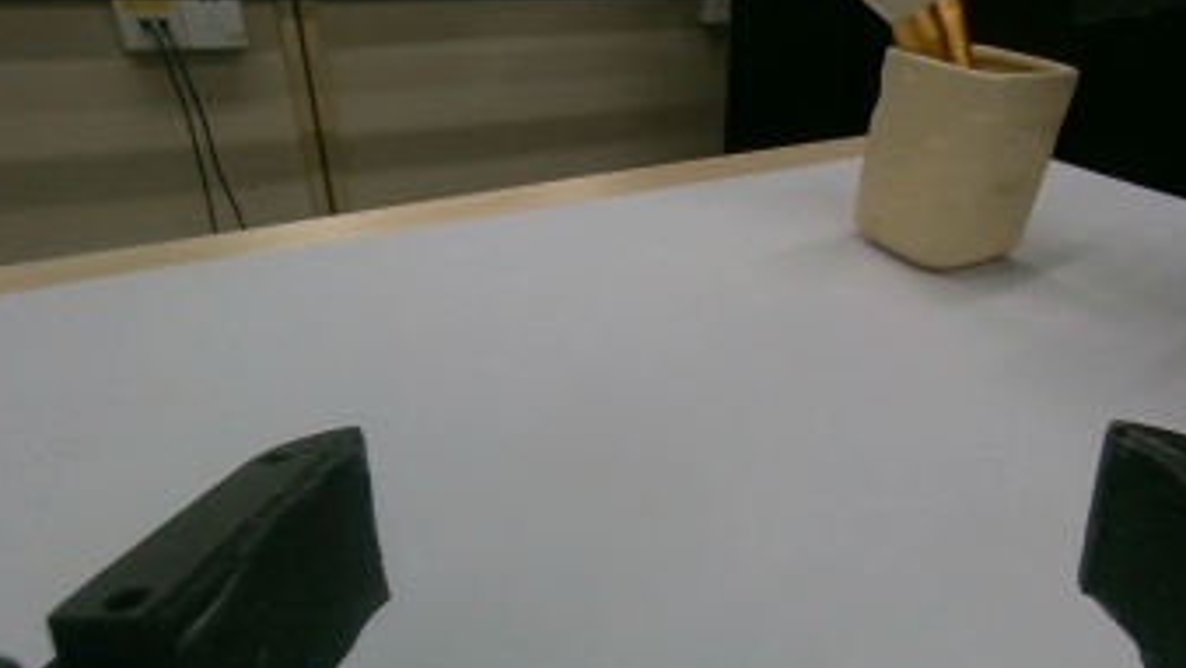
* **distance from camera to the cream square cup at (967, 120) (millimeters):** 383
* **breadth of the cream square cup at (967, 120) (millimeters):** 95
